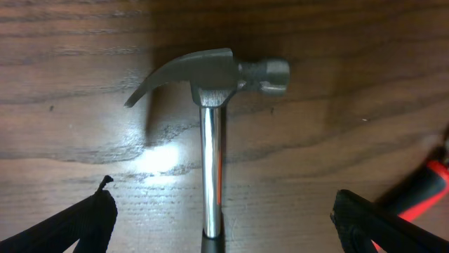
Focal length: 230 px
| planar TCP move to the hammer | 0 centimetres to the left; 5 centimetres up |
